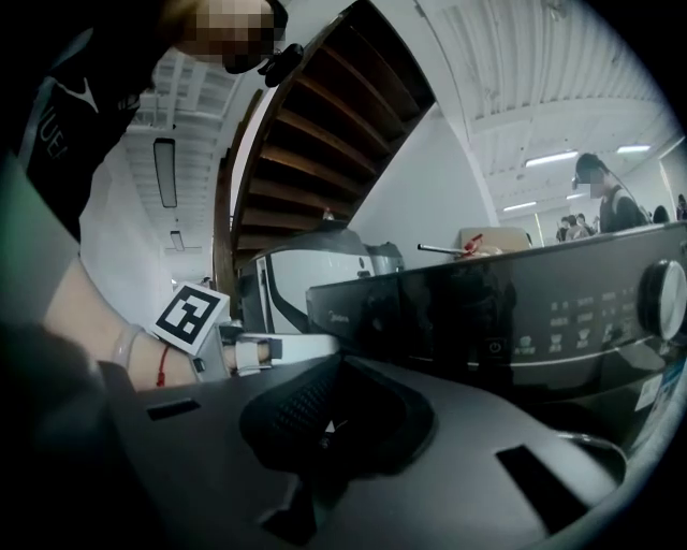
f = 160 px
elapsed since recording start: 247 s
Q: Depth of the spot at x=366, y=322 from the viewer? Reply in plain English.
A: That's 193 millimetres.
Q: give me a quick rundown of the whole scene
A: Fisheye view over a dark gripper, with a black appliance panel with a control dial on the right and a person's arm with a square black-and-white marker on the left. Behind that there's a white and dark appliance and a wooden staircase. A few people are in the background of a bright room with white walls and ceiling.
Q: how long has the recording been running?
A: 247 s
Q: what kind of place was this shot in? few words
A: indoor room with white walls
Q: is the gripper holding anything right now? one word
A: Nothing
